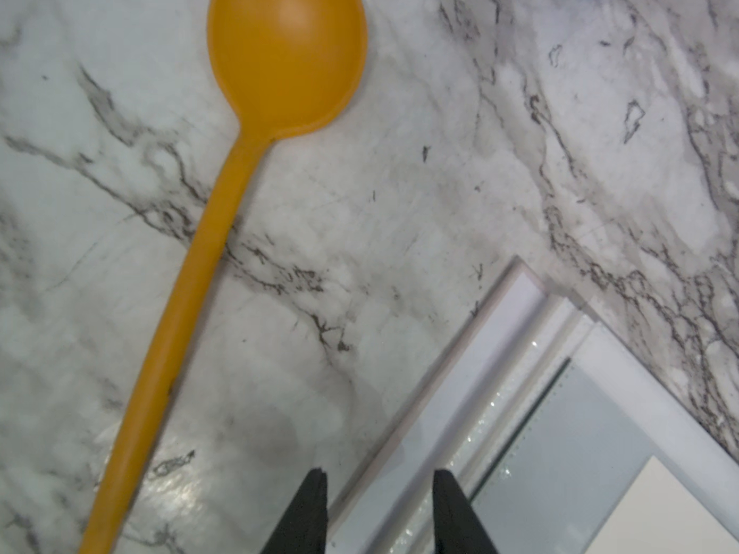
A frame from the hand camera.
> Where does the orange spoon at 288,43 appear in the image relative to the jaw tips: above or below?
Above.
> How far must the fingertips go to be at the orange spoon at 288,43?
112 millimeters.
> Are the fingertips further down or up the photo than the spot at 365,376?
Down.
